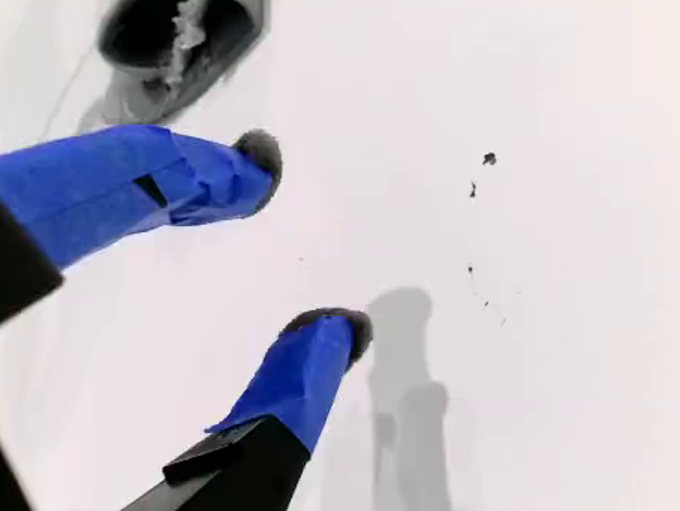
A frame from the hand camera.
- please estimate depth for pixel (316, 468)
- 16.4 centimeters
- How far away does pixel (134, 403) sit from the point where this was shot?
- 23.4 centimeters
- Tell me if pixel (306, 200) is farther away than pixel (640, 30). (yes/no)
- Yes
- Relative to pixel (520, 448), how far back does pixel (331, 38) sit?
- 9.3 centimeters
- What depth would a depth sensor at the camera report for pixel (294, 265)?
- 19.6 centimeters
